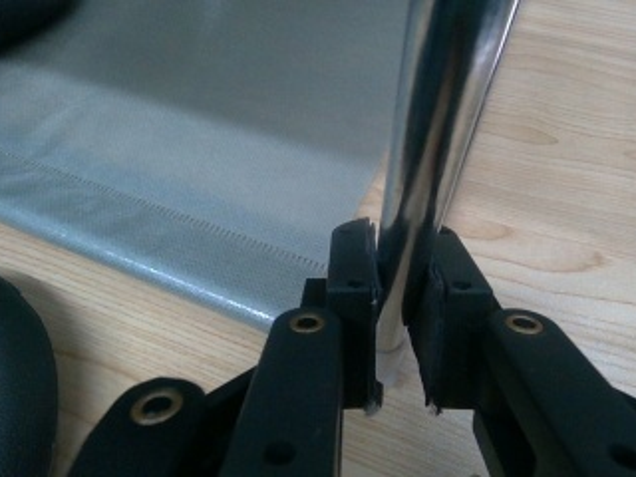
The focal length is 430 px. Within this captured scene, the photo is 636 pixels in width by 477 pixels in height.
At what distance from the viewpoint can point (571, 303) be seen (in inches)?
5.60

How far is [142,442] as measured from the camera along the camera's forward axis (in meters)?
0.053

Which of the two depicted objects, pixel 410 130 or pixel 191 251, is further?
pixel 191 251

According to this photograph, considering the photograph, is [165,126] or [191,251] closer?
[191,251]

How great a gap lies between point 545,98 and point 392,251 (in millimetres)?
169

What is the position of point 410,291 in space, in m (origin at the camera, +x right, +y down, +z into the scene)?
(0.019, 0.011, 0.086)

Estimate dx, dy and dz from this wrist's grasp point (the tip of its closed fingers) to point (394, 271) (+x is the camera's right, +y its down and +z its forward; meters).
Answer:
(-0.001, -0.002, -0.028)

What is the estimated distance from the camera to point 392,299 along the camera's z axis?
8.9 centimetres

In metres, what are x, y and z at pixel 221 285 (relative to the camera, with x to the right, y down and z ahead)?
(-0.033, 0.016, 0.150)

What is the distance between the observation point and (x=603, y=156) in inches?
7.06

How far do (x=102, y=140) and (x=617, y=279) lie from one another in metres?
0.214

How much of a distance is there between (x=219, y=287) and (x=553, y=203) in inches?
5.20

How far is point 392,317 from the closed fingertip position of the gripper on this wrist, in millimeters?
21

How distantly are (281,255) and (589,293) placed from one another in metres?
0.109

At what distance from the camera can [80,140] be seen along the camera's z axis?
195 millimetres

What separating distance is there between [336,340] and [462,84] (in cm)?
4.2

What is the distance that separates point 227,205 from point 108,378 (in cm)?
7.2

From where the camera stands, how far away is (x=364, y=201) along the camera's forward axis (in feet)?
0.553

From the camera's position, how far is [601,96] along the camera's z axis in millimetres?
201

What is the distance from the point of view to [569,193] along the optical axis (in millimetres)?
169

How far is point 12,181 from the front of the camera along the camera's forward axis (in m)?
0.182

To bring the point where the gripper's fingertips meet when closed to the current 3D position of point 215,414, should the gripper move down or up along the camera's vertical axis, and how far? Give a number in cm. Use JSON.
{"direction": "down", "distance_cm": 1.7}

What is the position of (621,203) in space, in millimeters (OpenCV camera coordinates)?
(122, -14, 165)

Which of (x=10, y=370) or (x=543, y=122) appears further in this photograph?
(x=543, y=122)

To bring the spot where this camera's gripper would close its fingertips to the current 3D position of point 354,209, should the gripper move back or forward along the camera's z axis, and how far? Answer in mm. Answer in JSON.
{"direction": "forward", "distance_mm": 55}

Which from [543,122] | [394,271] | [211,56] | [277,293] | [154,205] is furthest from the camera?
[211,56]

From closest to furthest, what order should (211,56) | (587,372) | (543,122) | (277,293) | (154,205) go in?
(587,372) → (277,293) → (154,205) → (543,122) → (211,56)
